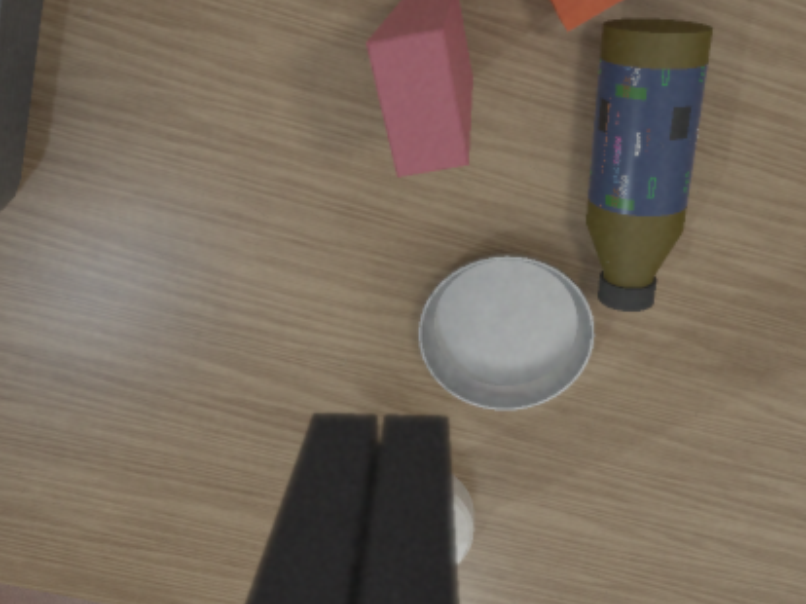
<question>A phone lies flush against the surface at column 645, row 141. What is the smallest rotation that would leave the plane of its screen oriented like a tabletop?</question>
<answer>11°.</answer>
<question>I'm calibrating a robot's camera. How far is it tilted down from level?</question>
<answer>63°.</answer>
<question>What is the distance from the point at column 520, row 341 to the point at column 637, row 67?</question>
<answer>6.9 inches.</answer>
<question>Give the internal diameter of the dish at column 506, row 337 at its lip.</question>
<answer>3.8 inches.</answer>
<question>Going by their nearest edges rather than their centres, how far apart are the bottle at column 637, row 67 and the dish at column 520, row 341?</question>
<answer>0.3 inches.</answer>
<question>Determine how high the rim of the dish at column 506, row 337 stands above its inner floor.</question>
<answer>0.5 inches.</answer>
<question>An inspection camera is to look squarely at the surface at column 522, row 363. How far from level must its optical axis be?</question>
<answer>90°.</answer>
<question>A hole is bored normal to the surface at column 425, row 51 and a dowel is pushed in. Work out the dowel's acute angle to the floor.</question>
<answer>90°.</answer>
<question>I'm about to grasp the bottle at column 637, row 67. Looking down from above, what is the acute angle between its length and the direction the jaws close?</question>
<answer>89°.</answer>
